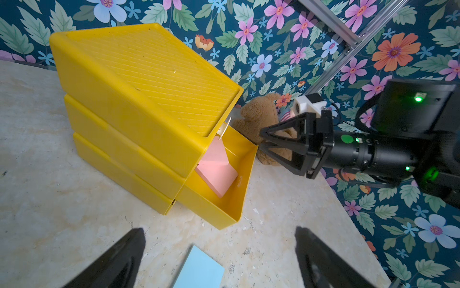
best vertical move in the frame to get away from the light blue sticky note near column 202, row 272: up
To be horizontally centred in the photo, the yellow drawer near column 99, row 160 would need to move right.
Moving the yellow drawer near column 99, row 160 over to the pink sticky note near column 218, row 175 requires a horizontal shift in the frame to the right.
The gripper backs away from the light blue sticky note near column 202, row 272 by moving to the right.
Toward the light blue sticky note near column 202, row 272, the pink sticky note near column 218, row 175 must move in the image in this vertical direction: down.
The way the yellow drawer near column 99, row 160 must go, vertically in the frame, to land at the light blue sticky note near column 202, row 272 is down.
